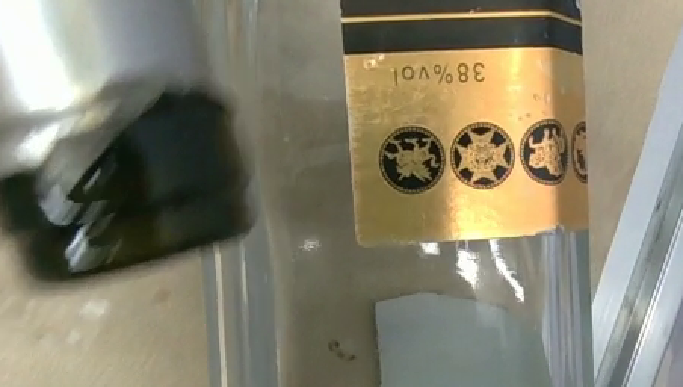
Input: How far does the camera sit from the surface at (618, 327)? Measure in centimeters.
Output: 18.9 centimeters or so.
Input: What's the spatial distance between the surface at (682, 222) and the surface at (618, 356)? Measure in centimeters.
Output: It comes to 4.6 centimeters.
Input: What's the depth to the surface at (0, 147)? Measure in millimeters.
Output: Depth: 72 millimeters.
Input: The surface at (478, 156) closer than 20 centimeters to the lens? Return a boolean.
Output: True
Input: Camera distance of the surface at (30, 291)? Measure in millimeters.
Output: Roughly 159 millimeters from the viewpoint.
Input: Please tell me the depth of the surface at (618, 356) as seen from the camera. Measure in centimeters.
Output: Roughly 18.9 centimeters from the viewpoint.
